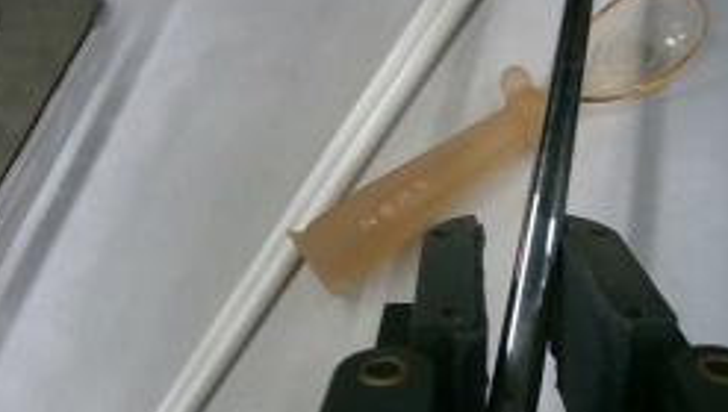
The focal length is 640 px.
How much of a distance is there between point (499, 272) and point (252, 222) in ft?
0.237

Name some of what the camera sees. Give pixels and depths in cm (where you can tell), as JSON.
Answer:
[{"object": "thin shiny metal rod", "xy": [543, 186]}, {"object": "amber translucent plastic spoon", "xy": [508, 142], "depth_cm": 17.2}]

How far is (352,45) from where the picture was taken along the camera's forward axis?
0.684 feet

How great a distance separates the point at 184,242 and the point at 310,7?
88mm

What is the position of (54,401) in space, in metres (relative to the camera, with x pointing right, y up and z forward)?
(-0.080, -0.052, 0.180)

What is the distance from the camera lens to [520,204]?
0.560 feet

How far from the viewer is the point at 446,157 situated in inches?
6.63

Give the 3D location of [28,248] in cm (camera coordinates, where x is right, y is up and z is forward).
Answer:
(-9.7, -1.3, 20.3)

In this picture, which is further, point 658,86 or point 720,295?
point 658,86

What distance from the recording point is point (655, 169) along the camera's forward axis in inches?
6.50

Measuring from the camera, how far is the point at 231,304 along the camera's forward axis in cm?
17.9

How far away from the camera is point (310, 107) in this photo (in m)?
0.202

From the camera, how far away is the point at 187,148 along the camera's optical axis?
206 mm

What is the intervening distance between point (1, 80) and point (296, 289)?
0.358 feet

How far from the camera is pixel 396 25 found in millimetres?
208

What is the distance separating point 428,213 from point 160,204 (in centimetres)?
8.2

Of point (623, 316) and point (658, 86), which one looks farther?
point (658, 86)

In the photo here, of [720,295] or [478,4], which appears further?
[478,4]
